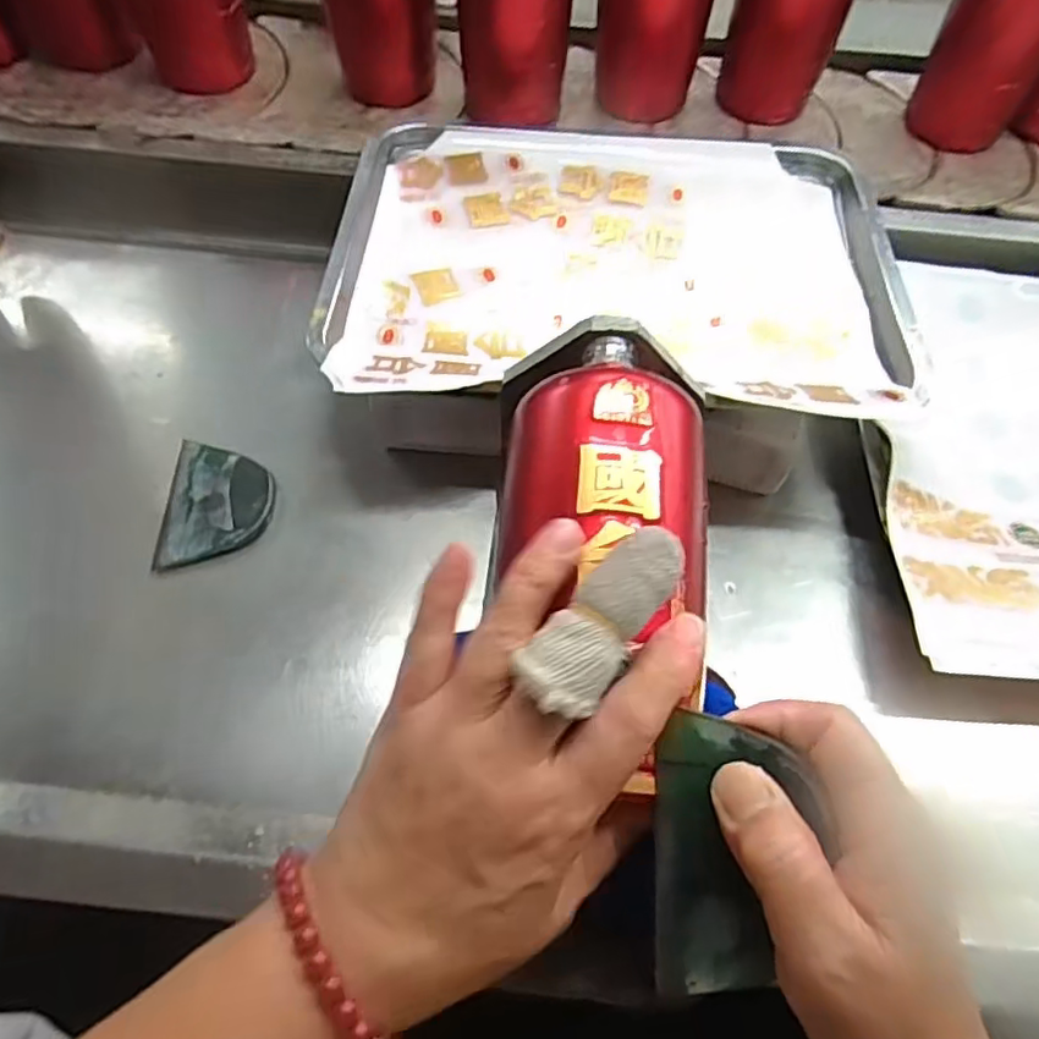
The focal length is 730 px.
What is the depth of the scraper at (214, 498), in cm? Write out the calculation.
Edge pixels: (192, 440), (159, 573)
Real size ≈ 7.8 cm
Size in the image = √((192 − 159)² + (573 − 440)²) = 137 px
Depth = focal length × real size ÷ size in the image = 730 × 7.8 ÷ 137 = 41.6 cm
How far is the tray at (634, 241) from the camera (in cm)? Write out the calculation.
Edge pixels: (312, 311), (921, 338)
Real size ≈ 38.5 cm
Size in the image = √((921 − 312)² + (338 − 311)²) = 610 px
Depth = focal length × real size ÷ size in the image = 730 × 38.5 ÷ 610 = 46.1 cm
